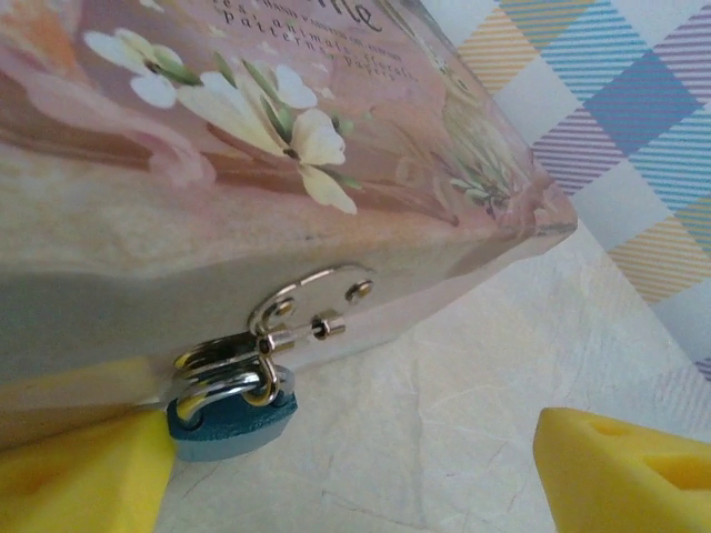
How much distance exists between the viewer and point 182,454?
0.09 meters

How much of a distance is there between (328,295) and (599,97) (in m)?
0.60

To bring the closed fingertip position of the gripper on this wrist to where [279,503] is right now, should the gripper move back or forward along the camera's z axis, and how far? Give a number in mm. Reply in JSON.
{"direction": "forward", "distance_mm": 27}

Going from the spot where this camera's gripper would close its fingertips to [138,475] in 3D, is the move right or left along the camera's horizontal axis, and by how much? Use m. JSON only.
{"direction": "left", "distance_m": 0.039}

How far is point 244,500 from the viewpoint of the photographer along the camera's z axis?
0.11 meters

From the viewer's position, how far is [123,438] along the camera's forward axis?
76 mm

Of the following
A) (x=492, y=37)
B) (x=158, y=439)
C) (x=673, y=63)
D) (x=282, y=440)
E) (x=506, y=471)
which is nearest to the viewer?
(x=158, y=439)

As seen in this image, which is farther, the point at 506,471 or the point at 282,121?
the point at 506,471

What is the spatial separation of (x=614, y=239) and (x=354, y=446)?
1.831 ft

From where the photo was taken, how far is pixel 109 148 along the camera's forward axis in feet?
0.18

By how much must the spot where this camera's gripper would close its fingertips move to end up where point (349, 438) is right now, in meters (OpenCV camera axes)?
(-0.001, 0.022, 0.053)

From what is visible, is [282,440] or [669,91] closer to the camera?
[282,440]

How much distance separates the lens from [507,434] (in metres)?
0.20

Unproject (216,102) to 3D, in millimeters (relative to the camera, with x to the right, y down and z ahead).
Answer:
(-22, -27, 71)

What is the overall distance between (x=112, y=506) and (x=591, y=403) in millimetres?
287

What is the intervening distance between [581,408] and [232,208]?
27.4 cm

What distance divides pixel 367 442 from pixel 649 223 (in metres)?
0.56

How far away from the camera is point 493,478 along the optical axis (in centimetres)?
18.0

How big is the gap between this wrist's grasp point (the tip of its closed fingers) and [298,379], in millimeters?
56

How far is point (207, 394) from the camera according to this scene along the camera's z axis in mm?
82

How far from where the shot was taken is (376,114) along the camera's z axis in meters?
0.10

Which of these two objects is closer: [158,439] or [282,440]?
[158,439]

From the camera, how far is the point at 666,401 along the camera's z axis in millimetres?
368

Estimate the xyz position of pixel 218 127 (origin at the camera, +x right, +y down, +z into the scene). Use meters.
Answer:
(-0.021, -0.022, 0.068)

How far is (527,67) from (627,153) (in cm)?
17.2

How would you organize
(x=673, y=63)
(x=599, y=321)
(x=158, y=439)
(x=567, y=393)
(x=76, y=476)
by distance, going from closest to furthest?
(x=76, y=476)
(x=158, y=439)
(x=567, y=393)
(x=599, y=321)
(x=673, y=63)

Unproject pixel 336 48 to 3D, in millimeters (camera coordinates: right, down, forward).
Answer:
(-3, -56, 110)
